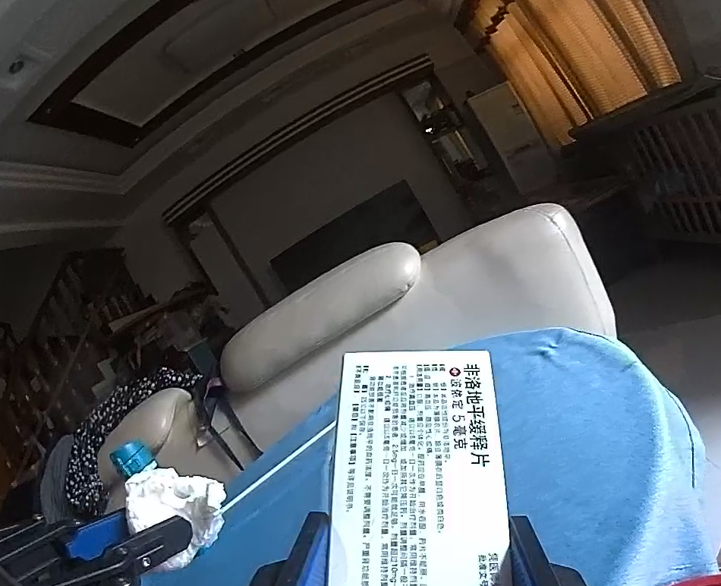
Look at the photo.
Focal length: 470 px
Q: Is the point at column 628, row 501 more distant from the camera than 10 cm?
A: yep
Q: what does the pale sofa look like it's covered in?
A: leather or faux leather
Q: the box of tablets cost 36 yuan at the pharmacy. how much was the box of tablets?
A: it cost 36 yuan.
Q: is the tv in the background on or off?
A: the screen is dark, so it looks off.
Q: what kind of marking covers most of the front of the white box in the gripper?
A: text
